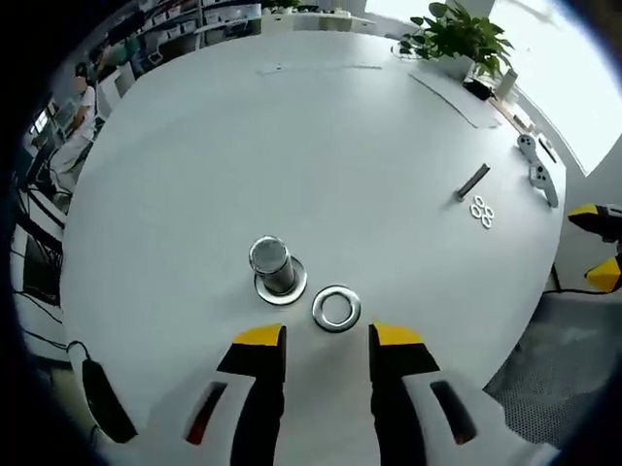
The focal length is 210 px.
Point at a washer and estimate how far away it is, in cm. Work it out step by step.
Pixel: (335, 290)
Edge pixels: (312, 309), (360, 309)
Span in the image = 360 - 312 = 48 px
Actual span: about 3.6 cm
Depth = focal length * actual span / span in the image = 210 * 3.6 / 48 = 15.8 cm
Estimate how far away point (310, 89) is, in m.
0.272
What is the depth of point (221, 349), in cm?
12.3
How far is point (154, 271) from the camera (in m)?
0.137
